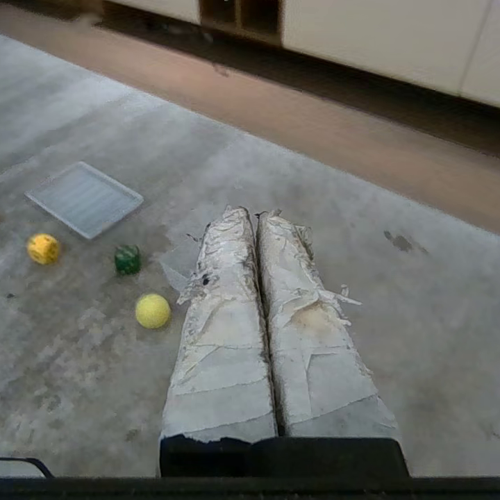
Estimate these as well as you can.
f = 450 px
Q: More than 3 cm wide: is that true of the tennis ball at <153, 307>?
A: yes
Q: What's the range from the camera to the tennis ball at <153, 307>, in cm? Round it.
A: about 83 cm
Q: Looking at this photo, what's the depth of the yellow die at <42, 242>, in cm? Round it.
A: about 97 cm
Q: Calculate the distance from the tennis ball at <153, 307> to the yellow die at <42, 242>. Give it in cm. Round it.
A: about 32 cm
